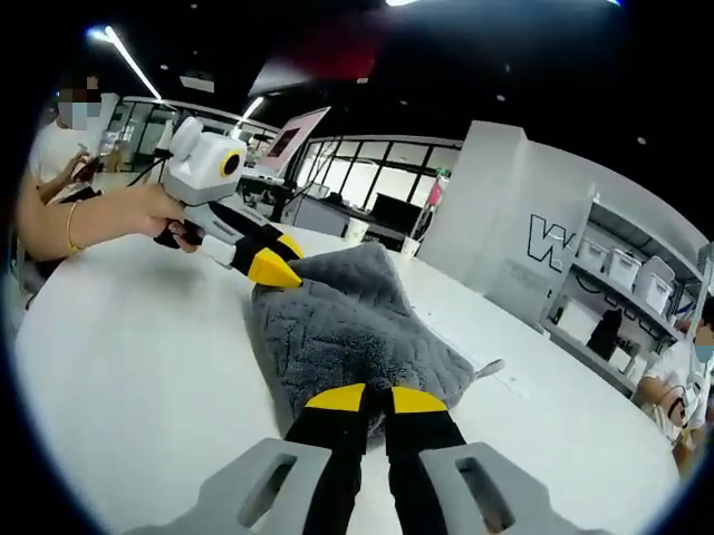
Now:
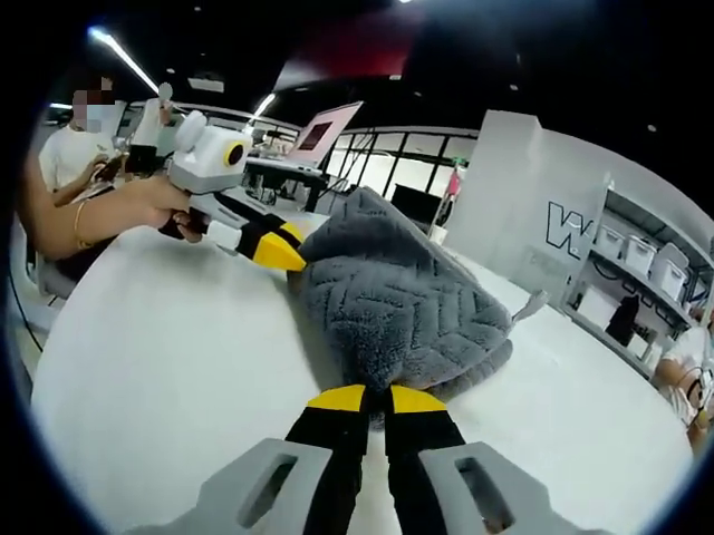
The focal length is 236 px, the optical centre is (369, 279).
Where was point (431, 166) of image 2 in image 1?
[413, 176]
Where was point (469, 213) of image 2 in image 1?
[448, 224]
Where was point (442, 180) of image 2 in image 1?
[424, 189]
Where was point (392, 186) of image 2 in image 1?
[373, 195]
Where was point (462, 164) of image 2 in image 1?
[445, 175]
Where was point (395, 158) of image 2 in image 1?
[379, 167]
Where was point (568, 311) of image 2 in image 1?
[547, 326]
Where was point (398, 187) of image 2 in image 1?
[380, 196]
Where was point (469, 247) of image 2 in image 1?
[447, 259]
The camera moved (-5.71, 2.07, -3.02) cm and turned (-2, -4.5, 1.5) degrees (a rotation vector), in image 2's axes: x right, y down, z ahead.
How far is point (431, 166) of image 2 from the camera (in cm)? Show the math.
In image 1: (413, 176)
Lens distortion: too large to triangulate
Depth by eye ≈ 371.3 cm
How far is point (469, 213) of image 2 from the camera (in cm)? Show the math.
In image 1: (448, 224)
Lens distortion: too large to triangulate
Depth by eye ≈ 251.6 cm
